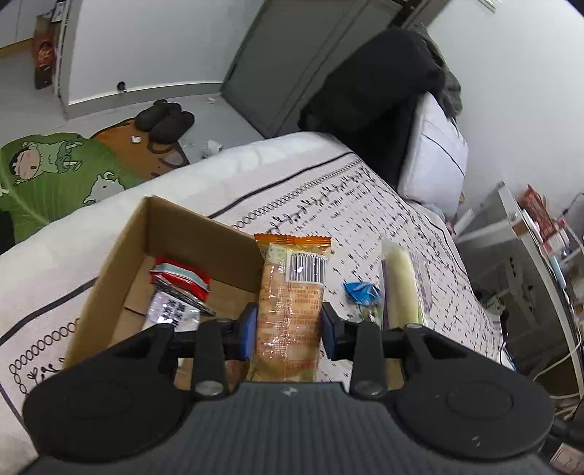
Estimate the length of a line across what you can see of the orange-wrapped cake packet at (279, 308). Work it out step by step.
Physical span ≈ 3.1 cm
Opposite edges: (258, 307), (319, 310)
Apparent span = √((319 − 258)² + (310 − 307)²) = 61 px
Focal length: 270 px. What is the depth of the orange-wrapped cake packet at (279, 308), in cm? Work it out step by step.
Depth = focal length × physical span ÷ apparent span = 270 × 3.1 ÷ 61 = 13.7 cm
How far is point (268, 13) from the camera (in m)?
1.029
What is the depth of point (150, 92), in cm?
104.1
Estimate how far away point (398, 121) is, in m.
0.548
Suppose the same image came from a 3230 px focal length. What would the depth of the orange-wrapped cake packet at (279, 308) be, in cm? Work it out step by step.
Depth = focal length × physical span ÷ apparent span = 3230 × 3.1 ÷ 61 = 164.1 cm
